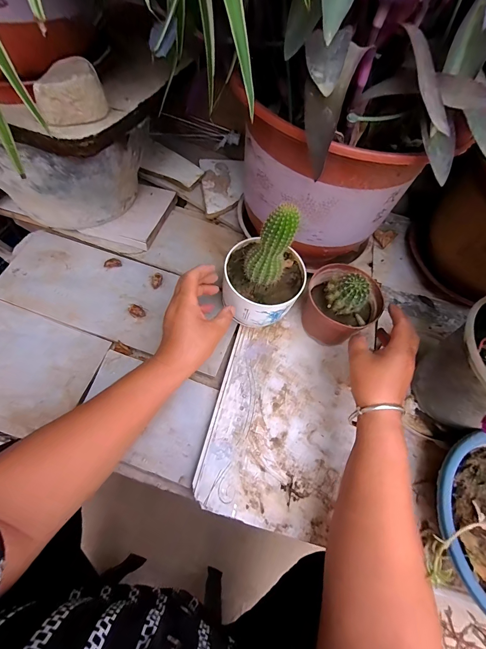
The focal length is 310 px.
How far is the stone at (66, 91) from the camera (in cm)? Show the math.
Opposite edges: (33, 91), (104, 91)
Actual size ≈ 7.3 cm
Size in the image = 104 - 33 = 71 px
Distance from the camera = focal length * actual size / size in the image = 310 * 7.3 / 71 = 31.9 cm
